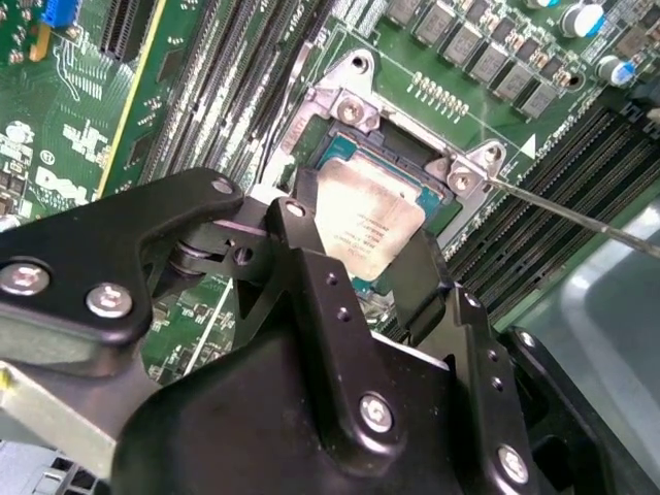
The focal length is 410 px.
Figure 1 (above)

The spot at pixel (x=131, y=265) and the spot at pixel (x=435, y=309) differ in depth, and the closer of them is the spot at pixel (x=131, y=265).
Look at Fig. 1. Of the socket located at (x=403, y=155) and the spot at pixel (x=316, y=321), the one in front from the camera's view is the spot at pixel (x=316, y=321).
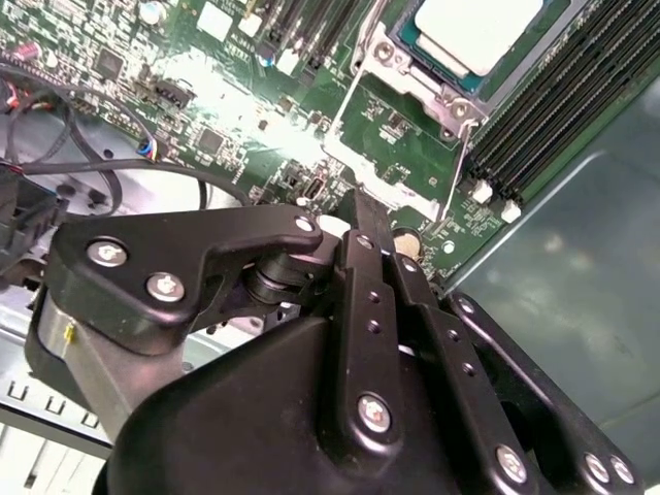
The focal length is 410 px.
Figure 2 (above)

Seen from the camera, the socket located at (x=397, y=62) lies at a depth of 18.8 centimeters.
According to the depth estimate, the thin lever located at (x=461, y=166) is 21.6 centimeters from the camera.
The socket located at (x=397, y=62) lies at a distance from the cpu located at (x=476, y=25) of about 3.7 centimeters.
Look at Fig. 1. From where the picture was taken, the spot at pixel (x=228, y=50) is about 12.8 centimeters away.
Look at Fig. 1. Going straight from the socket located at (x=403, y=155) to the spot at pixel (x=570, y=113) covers 5.7 centimeters.
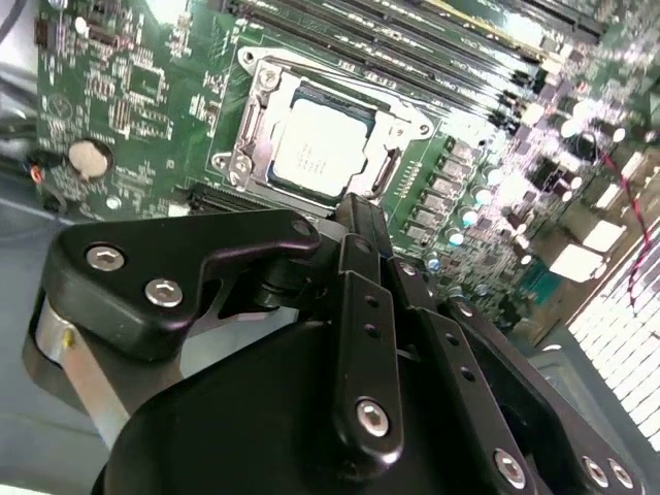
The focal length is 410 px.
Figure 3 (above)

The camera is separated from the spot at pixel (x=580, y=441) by 8.6 centimeters.
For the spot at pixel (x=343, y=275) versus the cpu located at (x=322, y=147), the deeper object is the cpu located at (x=322, y=147).
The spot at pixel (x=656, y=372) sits 17.6 centimeters from the camera.
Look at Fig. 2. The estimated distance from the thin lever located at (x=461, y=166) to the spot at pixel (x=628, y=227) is 8.0 centimeters.
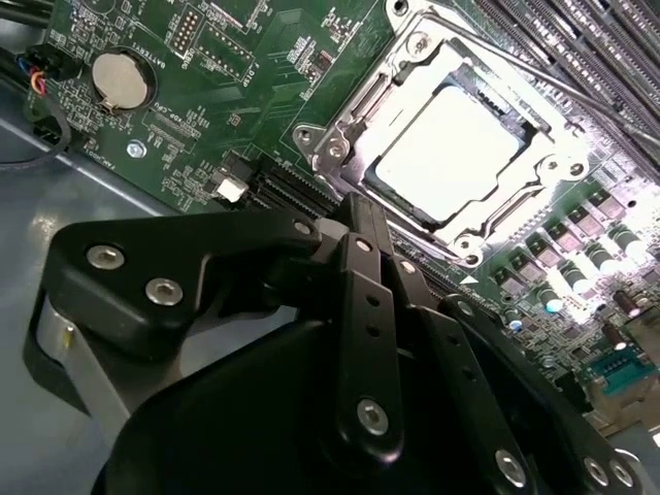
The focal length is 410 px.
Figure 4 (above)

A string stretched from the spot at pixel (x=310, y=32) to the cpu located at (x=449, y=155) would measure 6.7 centimeters.
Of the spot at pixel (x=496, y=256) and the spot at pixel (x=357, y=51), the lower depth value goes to the spot at pixel (x=357, y=51).
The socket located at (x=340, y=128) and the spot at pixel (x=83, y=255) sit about 10.6 centimeters from each other.
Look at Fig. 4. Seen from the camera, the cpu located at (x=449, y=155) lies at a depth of 15.6 centimeters.
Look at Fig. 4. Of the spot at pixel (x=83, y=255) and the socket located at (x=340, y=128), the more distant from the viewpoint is the socket located at (x=340, y=128).
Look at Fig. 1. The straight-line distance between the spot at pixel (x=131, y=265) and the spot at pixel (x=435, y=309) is 8.8 centimeters.
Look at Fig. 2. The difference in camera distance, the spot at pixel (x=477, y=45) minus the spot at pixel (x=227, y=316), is 7.3 centimeters.
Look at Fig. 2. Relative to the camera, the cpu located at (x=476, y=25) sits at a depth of 17.6 centimeters.
